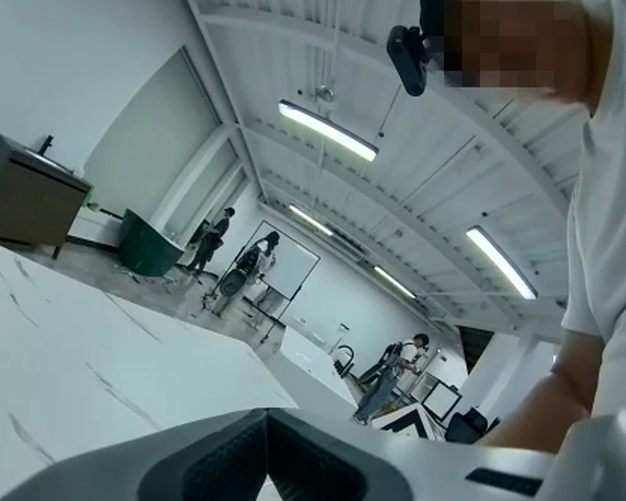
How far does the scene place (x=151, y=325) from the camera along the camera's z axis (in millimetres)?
383

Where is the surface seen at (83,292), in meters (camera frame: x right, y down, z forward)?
(-0.433, 0.060, 0.293)

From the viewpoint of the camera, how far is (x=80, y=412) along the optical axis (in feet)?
0.387

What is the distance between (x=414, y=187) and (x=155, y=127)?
3.445m

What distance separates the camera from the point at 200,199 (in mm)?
4210

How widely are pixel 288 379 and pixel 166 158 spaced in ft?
11.197

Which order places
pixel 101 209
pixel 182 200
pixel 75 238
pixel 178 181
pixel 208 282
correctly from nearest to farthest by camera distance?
1. pixel 75 238
2. pixel 101 209
3. pixel 178 181
4. pixel 182 200
5. pixel 208 282

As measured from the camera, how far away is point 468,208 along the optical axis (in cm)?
261.6

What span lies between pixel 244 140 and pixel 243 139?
0.183 ft

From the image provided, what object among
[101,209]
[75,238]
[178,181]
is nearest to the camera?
[75,238]

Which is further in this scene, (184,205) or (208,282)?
(208,282)

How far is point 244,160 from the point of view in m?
4.553

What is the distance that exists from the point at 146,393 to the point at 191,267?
15.168 ft

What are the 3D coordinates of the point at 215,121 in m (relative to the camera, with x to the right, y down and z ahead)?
(-1.522, -2.265, 3.482)

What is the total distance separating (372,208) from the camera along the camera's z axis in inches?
157.96

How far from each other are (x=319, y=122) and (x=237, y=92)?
1547 millimetres

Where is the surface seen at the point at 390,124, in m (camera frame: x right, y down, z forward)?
(0.843, -1.346, 2.357)

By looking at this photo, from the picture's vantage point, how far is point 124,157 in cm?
221.5

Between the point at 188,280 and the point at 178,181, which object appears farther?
the point at 188,280

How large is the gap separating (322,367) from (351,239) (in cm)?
320.8

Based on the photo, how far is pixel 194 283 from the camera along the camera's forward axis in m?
3.978

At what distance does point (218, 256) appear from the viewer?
450.5 cm

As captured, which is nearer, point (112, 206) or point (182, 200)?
point (112, 206)
